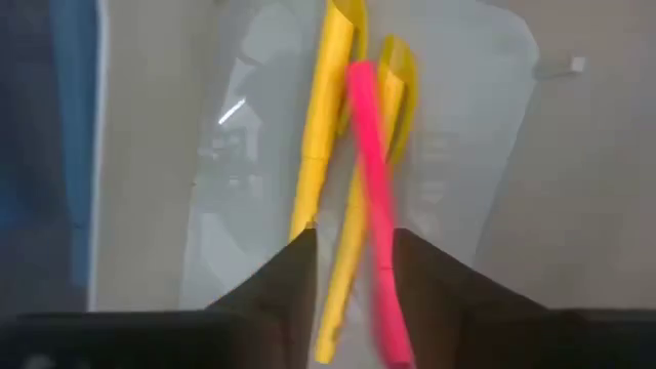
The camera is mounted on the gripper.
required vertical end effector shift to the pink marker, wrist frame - 5 cm down.
